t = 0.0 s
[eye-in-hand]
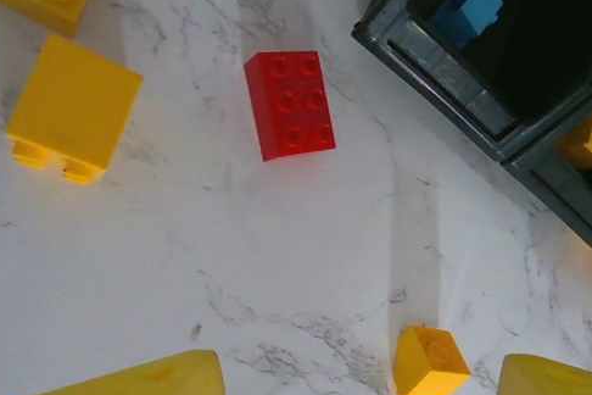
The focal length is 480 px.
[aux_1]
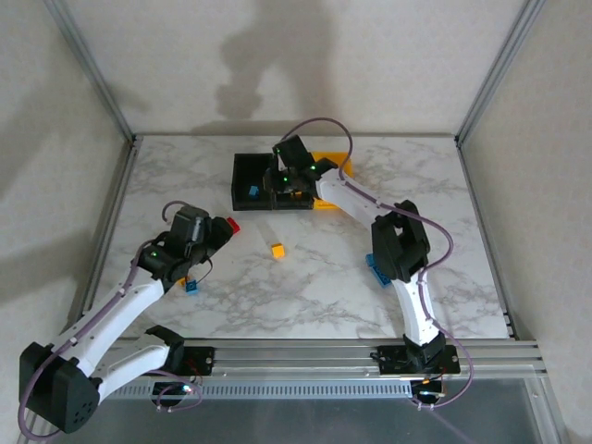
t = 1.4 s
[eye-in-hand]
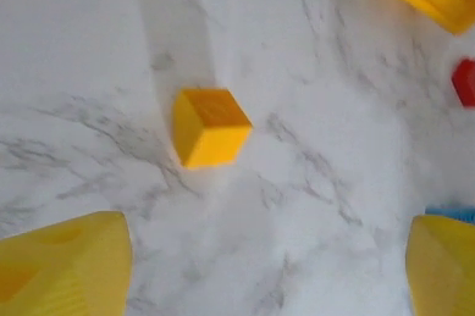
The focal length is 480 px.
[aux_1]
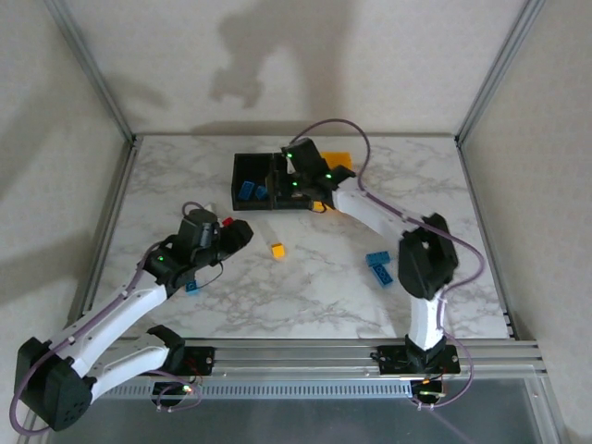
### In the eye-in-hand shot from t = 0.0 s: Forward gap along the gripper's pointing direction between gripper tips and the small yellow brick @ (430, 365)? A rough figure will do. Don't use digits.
five inches

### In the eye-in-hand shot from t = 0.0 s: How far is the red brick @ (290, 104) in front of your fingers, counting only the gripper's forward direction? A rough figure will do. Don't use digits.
six inches

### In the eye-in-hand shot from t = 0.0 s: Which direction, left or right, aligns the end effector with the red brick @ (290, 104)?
left

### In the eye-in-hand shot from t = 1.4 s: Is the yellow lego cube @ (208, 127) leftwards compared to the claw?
yes

